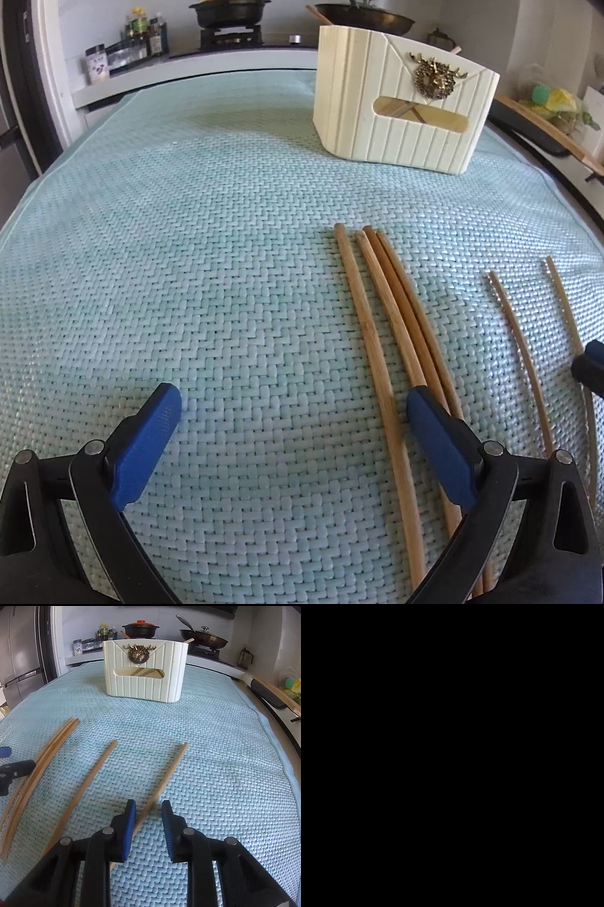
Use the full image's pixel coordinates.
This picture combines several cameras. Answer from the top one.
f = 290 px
Distance, the cream ribbed utensil holder near (402, 107) to the light blue woven mat near (201, 260)? In cm, please. Tell me briefly.
Around 20.1 cm, point to point.

Find out if point (262, 460) is farther than 5.1 cm from the camera
True or false?
true

Let me know the depth of point (505, 333). In cm, please. Tell me briefly.
About 13.7 cm.

Could you estimate how far the light blue woven mat near (201, 260) is from the camera? In cm, please. Tell me briefly.
Around 15.5 cm.

